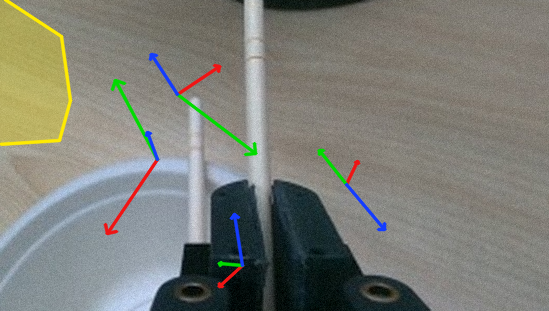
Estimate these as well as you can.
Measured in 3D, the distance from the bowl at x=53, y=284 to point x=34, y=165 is 10.1 centimetres.
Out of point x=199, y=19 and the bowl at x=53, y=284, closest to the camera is the bowl at x=53, y=284.
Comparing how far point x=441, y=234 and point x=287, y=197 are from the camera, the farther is point x=441, y=234.
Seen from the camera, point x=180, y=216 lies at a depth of 16.6 centimetres.
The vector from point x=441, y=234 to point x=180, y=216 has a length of 10.0 centimetres.
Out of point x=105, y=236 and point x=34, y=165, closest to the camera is point x=105, y=236.
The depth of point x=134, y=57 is 27.6 centimetres.
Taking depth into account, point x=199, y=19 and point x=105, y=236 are 16.8 centimetres apart.
